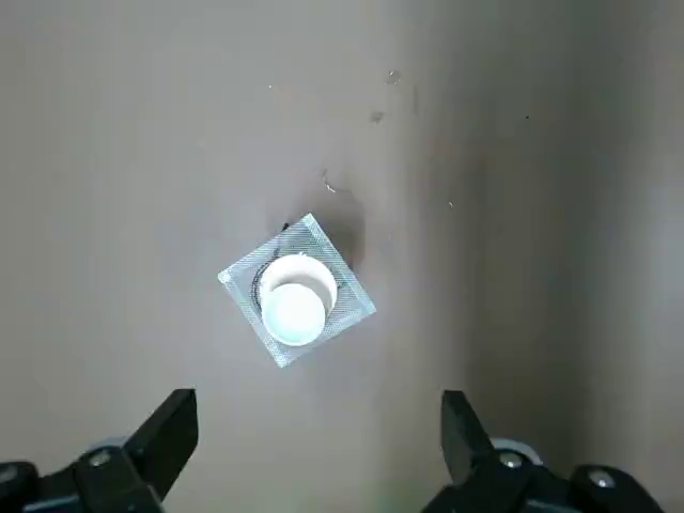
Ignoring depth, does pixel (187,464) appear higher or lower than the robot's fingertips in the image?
Lower

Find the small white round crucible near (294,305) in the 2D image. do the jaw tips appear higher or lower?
Lower

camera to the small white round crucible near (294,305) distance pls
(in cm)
About 42.8 cm

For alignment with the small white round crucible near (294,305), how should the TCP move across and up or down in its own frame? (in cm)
4.7 cm to the left, 2.8 cm down

